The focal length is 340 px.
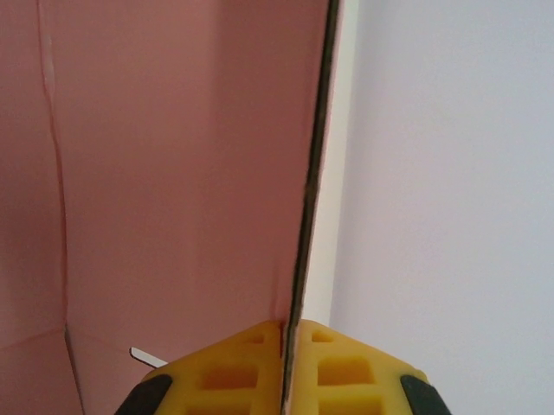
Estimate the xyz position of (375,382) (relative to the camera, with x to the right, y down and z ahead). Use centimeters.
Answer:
(1.8, 3.2, 6.1)

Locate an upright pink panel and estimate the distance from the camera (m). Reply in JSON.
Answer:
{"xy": [173, 173], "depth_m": 0.109}

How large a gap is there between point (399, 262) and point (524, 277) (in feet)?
0.469

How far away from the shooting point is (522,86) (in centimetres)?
34.6

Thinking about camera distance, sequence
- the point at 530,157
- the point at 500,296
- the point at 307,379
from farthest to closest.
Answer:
1. the point at 500,296
2. the point at 530,157
3. the point at 307,379

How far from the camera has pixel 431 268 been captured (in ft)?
1.474

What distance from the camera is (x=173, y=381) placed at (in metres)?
0.061

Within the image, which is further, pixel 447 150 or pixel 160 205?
pixel 447 150

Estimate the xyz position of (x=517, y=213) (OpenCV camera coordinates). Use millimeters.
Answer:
(271, 7, 381)

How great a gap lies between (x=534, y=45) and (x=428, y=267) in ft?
0.901

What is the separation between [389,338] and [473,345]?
0.370 feet

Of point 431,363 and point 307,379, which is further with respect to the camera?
point 431,363

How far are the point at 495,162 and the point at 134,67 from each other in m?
0.398

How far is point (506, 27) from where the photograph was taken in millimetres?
339

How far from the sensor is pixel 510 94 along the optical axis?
35.3cm

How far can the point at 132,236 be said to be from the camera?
11.7 centimetres

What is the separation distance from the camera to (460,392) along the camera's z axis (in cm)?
47.8

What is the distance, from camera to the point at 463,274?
1.410ft
